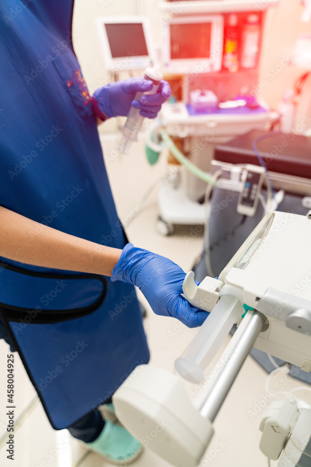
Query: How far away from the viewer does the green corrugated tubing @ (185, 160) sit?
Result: Around 1552 mm.
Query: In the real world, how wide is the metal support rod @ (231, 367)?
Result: Around 25 mm.
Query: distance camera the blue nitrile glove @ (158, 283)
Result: Around 650 mm.
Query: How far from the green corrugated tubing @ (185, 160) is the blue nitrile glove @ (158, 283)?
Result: Around 978 mm.
